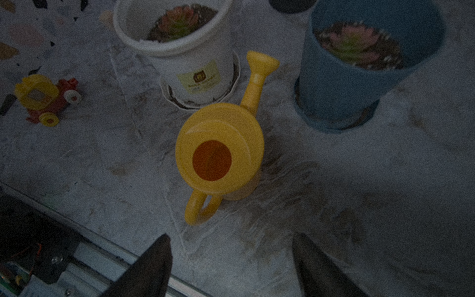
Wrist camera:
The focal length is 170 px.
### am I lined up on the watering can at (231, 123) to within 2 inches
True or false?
True

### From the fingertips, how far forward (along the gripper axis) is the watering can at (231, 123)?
4.1 inches

